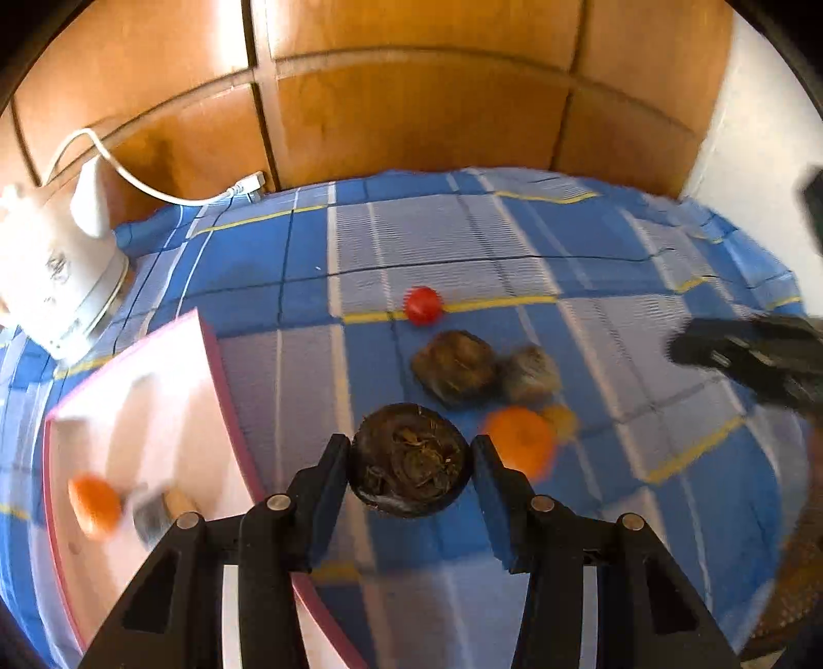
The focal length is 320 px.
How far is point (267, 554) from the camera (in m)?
0.05
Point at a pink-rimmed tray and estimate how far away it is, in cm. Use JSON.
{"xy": [155, 391], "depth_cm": 16.9}
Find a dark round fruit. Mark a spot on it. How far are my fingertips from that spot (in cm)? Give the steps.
Where the fingertips would meet: at (408, 441), depth ≈ 13.1 cm
Dark round fruit: at (410, 459), depth ≈ 9.7 cm
Ahead = object depth − fingertip depth = 9.7 − 13.1 = -3.4 cm
Right of the fingertips ≈ 0.1 cm
Down from the fingertips ≈ -0.3 cm
Straight-line distance = √(ahead² + right² + down²) = √((-3.4)² + 0.1² + (-0.3)²) = 3.4 cm
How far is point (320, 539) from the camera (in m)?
0.07
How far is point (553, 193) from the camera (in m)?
0.33
